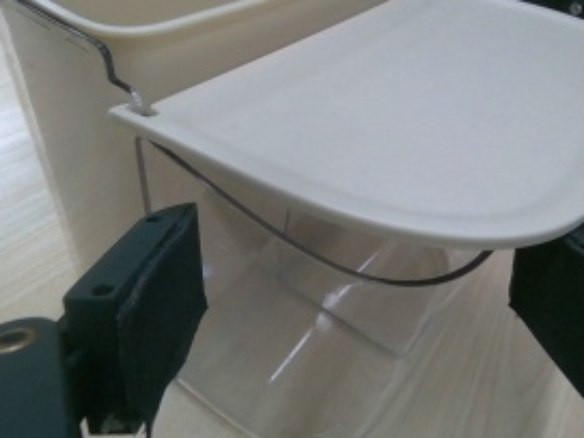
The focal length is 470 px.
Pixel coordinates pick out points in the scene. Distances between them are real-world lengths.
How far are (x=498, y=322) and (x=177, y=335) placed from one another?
0.19m

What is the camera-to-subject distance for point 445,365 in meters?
0.21

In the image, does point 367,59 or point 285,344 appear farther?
point 285,344

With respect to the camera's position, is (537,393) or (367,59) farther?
(537,393)

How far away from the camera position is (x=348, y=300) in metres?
0.23

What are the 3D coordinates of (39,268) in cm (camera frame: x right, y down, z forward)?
(-11.5, 2.2, 21.9)

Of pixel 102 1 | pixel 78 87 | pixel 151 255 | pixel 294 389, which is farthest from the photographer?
pixel 294 389

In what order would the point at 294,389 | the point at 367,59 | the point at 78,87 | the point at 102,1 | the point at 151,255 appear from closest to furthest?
the point at 151,255 < the point at 78,87 < the point at 367,59 < the point at 102,1 < the point at 294,389

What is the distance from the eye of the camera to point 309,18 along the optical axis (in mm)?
140

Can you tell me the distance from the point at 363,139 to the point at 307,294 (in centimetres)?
14.8

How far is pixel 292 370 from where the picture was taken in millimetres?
199

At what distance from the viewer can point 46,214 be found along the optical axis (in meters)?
0.24

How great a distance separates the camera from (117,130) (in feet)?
0.36

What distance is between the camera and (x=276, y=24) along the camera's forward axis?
0.12 metres

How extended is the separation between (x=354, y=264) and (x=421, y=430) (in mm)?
84

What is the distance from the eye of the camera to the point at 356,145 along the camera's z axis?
0.09 m

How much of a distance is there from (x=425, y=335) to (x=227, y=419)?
9.8cm

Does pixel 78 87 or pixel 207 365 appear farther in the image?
pixel 207 365

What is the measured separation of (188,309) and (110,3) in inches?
4.96

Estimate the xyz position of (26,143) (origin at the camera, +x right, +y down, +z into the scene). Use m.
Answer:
(-0.156, -0.045, 0.280)

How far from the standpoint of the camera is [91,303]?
0.215ft

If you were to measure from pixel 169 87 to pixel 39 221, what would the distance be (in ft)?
0.55

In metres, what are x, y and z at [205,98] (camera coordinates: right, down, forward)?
(-0.018, -0.026, 0.100)
